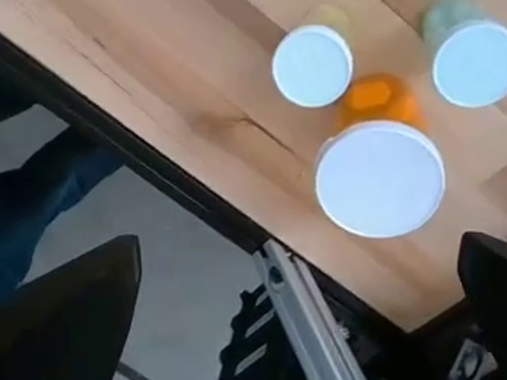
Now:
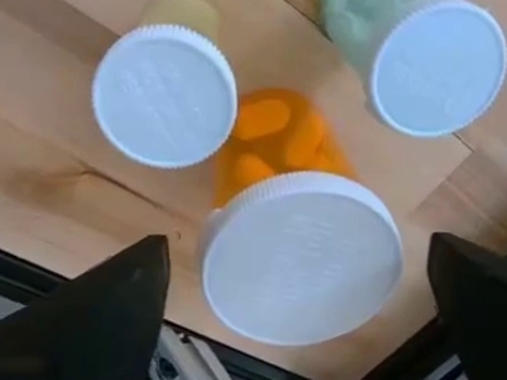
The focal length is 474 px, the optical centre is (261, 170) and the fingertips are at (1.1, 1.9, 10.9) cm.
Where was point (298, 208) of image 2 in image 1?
[379, 141]
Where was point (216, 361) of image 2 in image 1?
[313, 281]
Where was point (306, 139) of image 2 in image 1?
[398, 113]
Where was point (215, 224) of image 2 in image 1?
[328, 144]
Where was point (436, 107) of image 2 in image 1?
[473, 89]
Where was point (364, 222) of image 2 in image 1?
[421, 158]
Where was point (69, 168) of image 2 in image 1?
[233, 115]
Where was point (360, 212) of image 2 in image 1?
[419, 150]
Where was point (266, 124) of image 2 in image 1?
[372, 99]
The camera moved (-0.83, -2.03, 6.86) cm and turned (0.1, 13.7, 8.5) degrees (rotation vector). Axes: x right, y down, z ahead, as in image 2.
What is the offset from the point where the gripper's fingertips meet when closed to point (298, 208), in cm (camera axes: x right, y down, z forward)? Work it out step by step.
Same point in image 1: (379, 141)
Lens distortion: small
Without the rotation = (379, 141) rotated by (-0.1, -13.7, -8.5) degrees = (258, 134)
Shift in y = 134 - 208 = -74 px
Pixels from centre = 134 - 170 = -36 px
Depth = (focal length * move down - pixels from centre * move ahead) / shift = (474 * (-2.03) - (-36) * 6.86) / (-74) = (-962.22 - (-246.96)) / (-74) = -715.26 / (-74) = 9.7 cm
Right of the camera = (x - centre x) * depth / focal length = (298 - 261) * 9.7 / 474 = 0.8 cm
Down from the camera = (y - centre y) * depth / focal length = (208 - 170) * 9.7 / 474 = 0.8 cm
From the fingertips = (right, down, depth) - fingertips = (0.8, 0.8, 9.7) - (1.1, 1.9, 10.9) = (-0.3, -1.1, -1.2) cm
If I closed now, would that point be between the fingertips? maybe
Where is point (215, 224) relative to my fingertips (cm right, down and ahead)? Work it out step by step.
Same point in image 1: (328, 144)
Lens distortion: small
Without the rotation = (328, 144) rotated by (-0.1, -13.7, -8.5) degrees = (210, 144)
Shift in y = 144 - 224 = -80 px
Pixels from centre = 144 - 170 = -26 px
Depth = (focal length * move down - pixels from centre * move ahead) / shift = (474 * (-2.03) - (-26) * 6.86) / (-80) = (-962.22 - (-178.36)) / (-80) = -783.86 / (-80) = 9.8 cm
Right of the camera = (x - centre x) * depth / focal length = (215 - 261) * 9.8 / 474 = -1.0 cm
Down from the camera = (y - centre y) * depth / focal length = (224 - 170) * 9.8 / 474 = 1.1 cm
From the fingertips = (right, down, depth) - fingertips = (-1.0, 1.1, 9.8) - (1.1, 1.9, 10.9) = (-2.1, -0.8, -1.1) cm
If I closed now, would that point be between the fingertips? maybe
